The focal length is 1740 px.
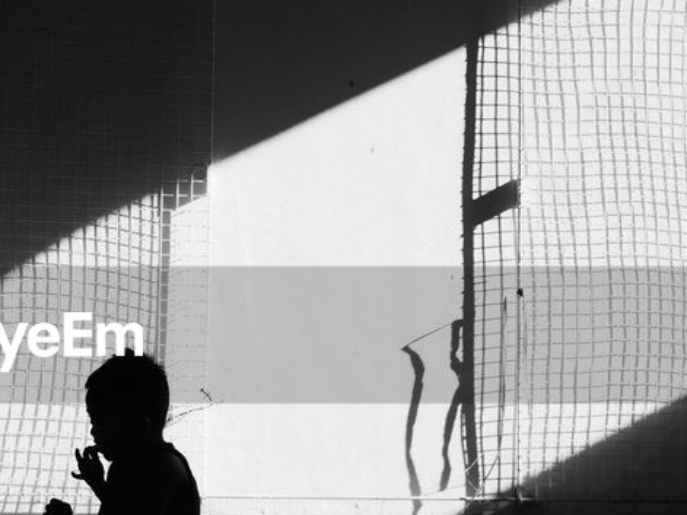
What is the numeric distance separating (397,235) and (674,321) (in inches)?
53.9

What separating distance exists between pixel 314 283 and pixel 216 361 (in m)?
0.58

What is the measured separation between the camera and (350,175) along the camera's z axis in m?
8.11

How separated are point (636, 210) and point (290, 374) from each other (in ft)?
5.91

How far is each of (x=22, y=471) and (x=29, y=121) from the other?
61.4 inches

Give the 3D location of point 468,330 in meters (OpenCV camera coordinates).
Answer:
(0.57, 0.34, 8.09)

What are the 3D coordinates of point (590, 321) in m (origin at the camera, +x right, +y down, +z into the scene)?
(1.14, 0.30, 8.19)

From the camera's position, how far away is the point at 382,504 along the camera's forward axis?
7.97m

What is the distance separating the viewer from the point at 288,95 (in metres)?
8.08

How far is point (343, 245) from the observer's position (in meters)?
8.08

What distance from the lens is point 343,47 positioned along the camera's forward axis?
8.17 m

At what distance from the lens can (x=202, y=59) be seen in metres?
7.95

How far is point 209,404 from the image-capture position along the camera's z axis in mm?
7830

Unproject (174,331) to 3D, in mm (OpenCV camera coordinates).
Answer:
(-760, 334, 7785)

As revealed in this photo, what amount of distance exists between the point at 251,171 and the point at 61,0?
115 centimetres

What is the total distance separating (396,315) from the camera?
8.08m

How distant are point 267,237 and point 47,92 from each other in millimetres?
1197

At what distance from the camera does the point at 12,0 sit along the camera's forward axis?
7757 mm
